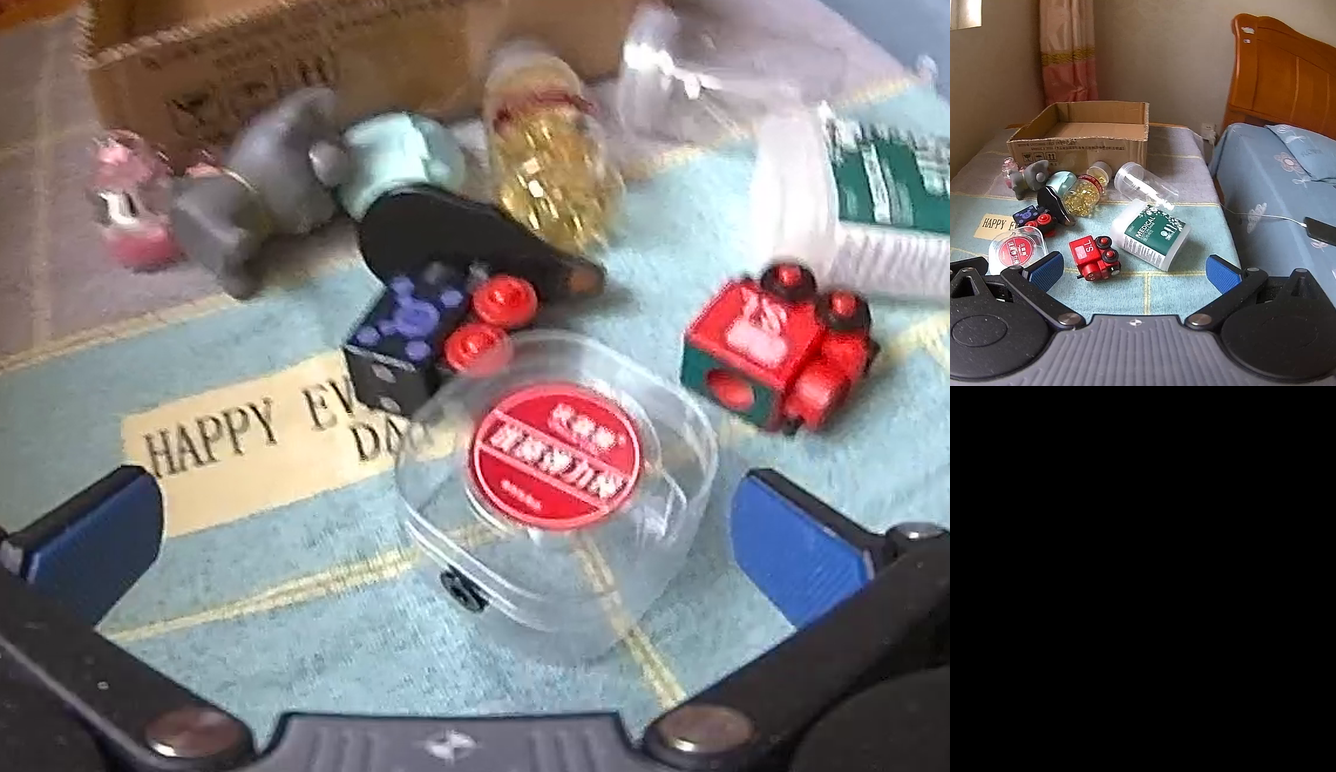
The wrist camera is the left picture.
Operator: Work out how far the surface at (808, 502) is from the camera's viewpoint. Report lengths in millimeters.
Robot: 119mm.
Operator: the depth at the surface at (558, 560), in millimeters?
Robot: 201mm.
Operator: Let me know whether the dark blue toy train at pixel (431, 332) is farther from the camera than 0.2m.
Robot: Yes.
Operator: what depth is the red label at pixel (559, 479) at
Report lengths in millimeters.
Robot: 210mm.
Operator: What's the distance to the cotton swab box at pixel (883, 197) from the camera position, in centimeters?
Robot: 26.1cm.
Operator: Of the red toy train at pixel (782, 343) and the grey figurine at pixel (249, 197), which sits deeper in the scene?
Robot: The grey figurine.
